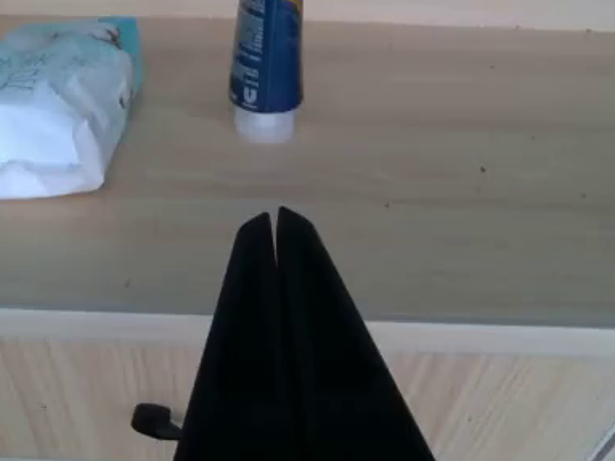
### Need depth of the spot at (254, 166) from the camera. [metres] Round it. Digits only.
0.38

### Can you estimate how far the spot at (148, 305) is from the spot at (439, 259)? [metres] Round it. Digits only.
0.17

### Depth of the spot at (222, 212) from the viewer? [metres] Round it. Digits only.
0.34

